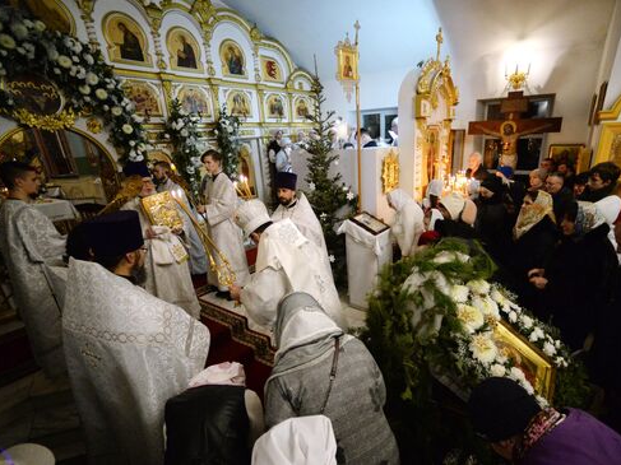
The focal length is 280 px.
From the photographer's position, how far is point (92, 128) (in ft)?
22.8

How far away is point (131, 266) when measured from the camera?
6.79ft

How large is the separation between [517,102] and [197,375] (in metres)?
9.59

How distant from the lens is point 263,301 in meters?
2.92

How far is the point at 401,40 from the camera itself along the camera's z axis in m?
10.7

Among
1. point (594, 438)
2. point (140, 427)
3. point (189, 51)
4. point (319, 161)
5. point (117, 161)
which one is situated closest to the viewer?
point (594, 438)

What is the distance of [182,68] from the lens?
9.69 m

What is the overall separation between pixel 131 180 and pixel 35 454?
3.41m

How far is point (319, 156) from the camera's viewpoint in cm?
523

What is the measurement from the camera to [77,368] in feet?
6.44

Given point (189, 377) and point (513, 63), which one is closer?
point (189, 377)

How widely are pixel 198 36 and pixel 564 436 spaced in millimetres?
12516

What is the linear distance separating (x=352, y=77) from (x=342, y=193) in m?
2.04

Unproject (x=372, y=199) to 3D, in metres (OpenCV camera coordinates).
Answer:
(1.39, -0.70, 5.88)

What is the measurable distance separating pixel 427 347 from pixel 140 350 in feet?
6.12

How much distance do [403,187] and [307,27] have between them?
8.90m

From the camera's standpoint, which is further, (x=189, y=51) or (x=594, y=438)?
(x=189, y=51)

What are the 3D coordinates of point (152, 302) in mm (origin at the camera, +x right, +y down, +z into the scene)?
(-941, 432, 1897)

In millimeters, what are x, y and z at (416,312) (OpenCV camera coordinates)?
(845, 625, 2107)

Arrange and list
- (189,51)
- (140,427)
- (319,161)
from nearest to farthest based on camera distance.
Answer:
1. (140,427)
2. (319,161)
3. (189,51)

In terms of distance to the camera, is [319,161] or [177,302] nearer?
[177,302]

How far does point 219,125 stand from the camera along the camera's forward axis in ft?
34.1

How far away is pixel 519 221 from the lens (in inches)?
126
